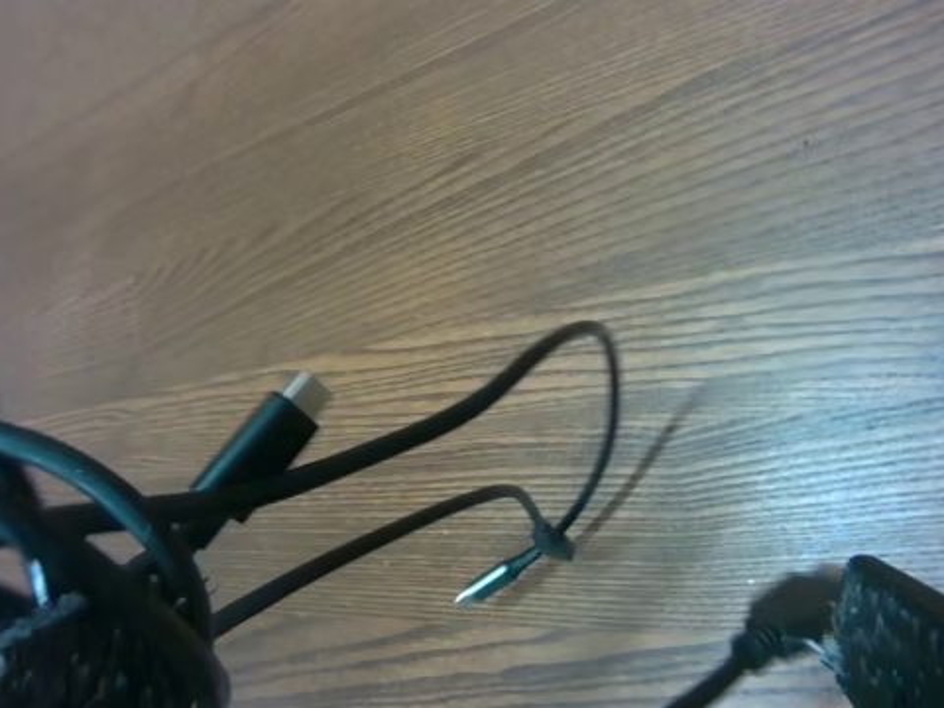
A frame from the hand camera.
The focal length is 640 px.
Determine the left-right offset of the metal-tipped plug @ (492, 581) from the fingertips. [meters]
0.019 meters to the left
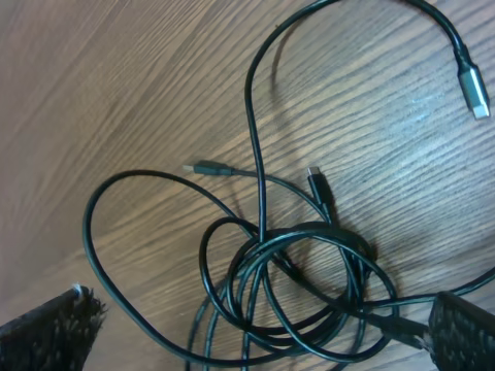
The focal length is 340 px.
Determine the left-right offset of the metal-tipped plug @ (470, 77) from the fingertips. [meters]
0.116 meters to the right
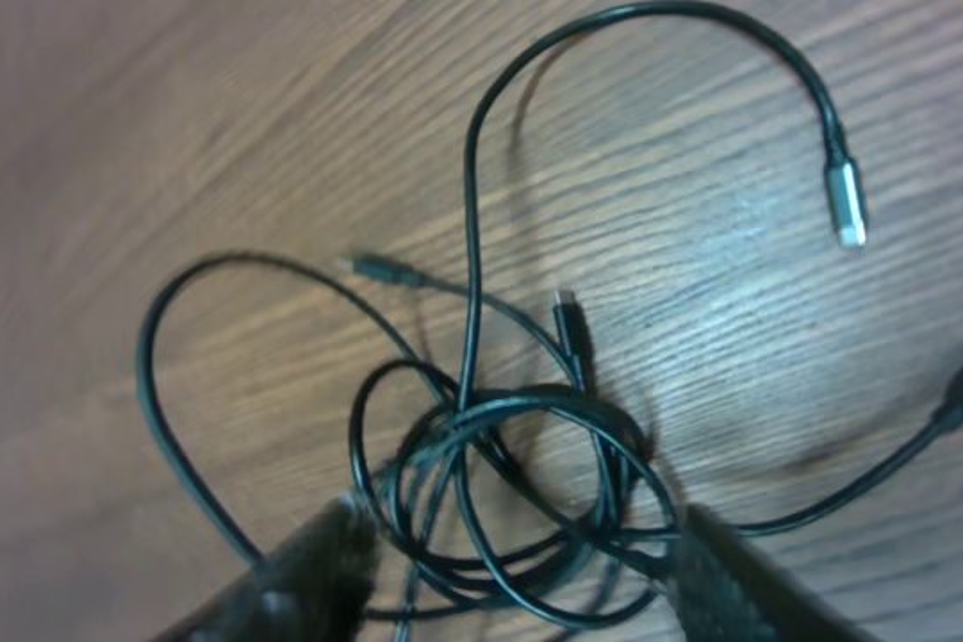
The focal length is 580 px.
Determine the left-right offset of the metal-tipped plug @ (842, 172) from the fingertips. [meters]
0.108 meters to the right
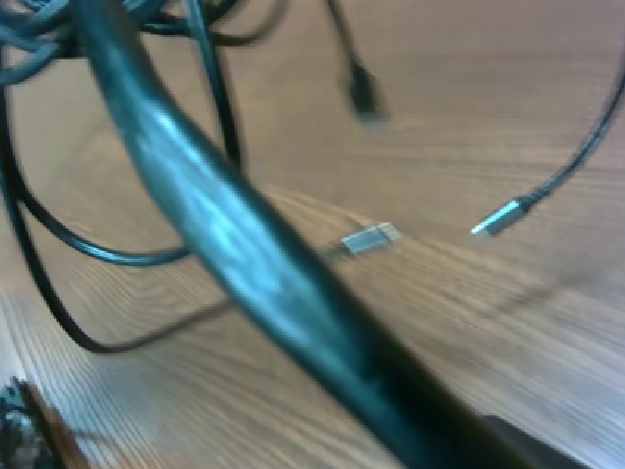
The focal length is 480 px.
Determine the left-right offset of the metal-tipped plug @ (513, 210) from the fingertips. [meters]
0.196 meters to the right
